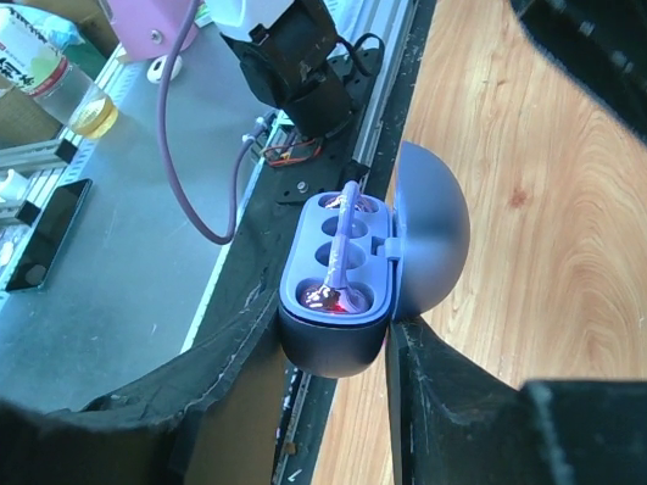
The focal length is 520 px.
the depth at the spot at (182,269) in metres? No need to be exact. 0.54
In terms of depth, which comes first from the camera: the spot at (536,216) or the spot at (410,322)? spot at (410,322)
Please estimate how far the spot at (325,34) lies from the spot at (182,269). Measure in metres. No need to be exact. 0.27
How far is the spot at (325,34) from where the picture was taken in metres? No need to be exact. 0.44
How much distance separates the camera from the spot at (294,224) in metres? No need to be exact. 0.49
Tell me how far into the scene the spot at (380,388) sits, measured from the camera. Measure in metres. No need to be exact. 0.37
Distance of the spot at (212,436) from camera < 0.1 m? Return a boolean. true
